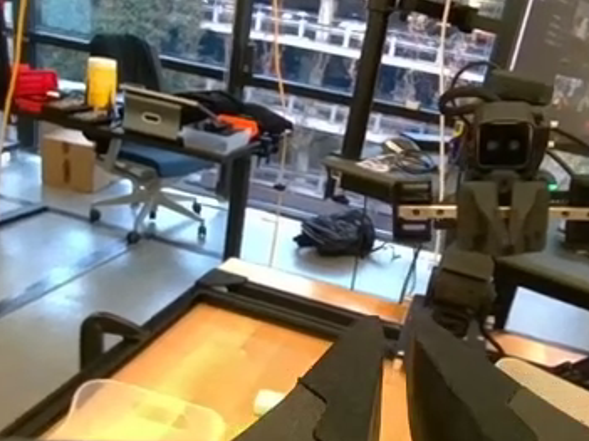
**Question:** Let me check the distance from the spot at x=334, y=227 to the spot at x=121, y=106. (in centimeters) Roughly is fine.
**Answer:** 139 cm

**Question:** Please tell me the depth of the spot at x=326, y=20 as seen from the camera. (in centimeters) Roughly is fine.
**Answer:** 348 cm

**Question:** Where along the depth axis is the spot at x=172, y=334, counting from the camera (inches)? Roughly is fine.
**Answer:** 29 in

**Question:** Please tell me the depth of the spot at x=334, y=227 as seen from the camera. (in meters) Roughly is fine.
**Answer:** 3.25 m

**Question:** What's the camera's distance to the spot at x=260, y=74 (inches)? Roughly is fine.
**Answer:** 145 in

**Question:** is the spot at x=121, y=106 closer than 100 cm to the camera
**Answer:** no

